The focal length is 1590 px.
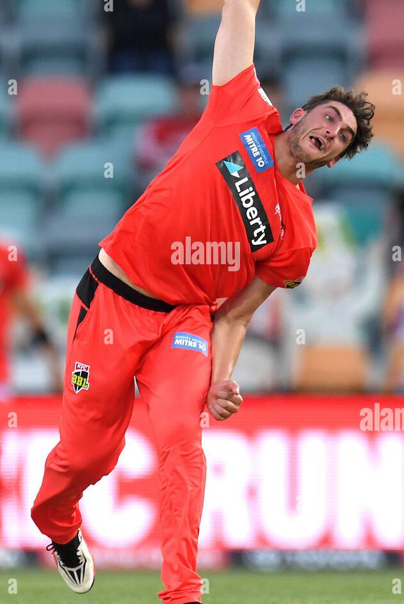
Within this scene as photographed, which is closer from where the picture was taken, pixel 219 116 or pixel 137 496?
pixel 219 116

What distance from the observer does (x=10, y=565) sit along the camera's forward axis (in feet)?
35.9

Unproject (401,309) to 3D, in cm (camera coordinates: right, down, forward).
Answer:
(149, 6, 1194)

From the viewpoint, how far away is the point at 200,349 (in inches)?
250

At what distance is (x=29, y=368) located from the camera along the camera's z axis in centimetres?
1238

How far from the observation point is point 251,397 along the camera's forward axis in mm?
11039

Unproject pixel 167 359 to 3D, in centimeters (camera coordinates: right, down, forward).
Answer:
(-14, 23, 631)

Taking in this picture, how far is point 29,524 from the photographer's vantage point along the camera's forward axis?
11.0m

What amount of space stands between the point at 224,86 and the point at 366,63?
8.83 m

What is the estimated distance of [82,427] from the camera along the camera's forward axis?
6441mm

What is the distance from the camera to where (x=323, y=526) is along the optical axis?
10899mm

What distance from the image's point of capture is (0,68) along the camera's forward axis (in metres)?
15.2

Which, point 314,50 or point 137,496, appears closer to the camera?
point 137,496

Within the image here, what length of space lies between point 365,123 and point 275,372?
5602 mm

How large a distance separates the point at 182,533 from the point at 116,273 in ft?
3.64

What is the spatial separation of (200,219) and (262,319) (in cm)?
556

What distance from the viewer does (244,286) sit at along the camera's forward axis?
258 inches

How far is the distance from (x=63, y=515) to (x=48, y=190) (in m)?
7.51

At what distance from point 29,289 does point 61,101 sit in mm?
3858

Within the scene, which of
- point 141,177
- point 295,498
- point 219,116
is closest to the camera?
point 219,116

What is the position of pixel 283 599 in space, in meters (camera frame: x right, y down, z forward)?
(0.43, 1.55, 8.29)

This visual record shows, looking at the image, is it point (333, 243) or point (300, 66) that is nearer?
point (333, 243)

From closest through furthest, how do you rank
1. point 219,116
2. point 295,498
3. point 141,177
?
point 219,116
point 295,498
point 141,177
